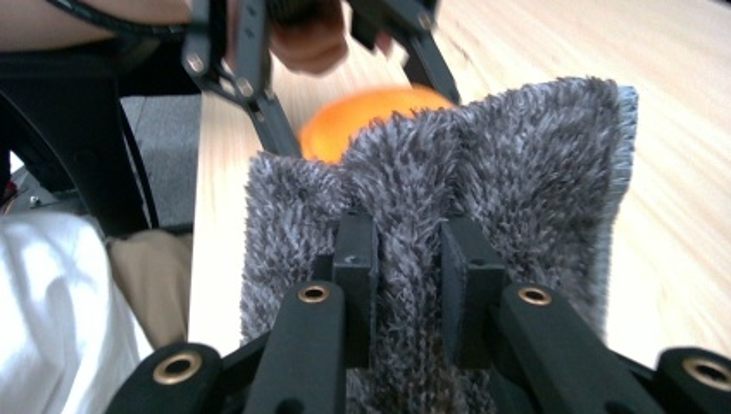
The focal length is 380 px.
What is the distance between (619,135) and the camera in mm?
88

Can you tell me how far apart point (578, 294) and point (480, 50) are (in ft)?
1.14

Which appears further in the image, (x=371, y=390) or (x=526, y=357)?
(x=371, y=390)

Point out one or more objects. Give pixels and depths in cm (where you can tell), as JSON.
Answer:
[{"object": "plush ball", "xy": [362, 116]}, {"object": "cloth", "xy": [483, 164], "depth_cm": 8.7}]

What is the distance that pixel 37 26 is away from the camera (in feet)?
0.98

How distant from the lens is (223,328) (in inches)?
7.74

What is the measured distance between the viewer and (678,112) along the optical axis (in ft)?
1.00

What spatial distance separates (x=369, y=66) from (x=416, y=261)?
0.33 m

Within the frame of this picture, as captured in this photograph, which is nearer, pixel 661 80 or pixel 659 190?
pixel 659 190

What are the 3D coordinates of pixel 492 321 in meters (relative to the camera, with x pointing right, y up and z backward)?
(0.023, -0.021, -0.069)

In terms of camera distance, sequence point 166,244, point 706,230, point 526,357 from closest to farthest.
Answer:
point 526,357, point 706,230, point 166,244

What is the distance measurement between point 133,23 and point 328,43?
17.7 centimetres

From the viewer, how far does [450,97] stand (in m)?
0.16

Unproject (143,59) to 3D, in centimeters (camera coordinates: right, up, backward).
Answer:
(-20.2, 13.5, -34.0)

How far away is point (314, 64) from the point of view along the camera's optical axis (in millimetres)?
219

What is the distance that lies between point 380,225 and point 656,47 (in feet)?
1.47

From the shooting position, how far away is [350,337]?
0.07 m

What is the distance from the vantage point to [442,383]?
0.09 meters
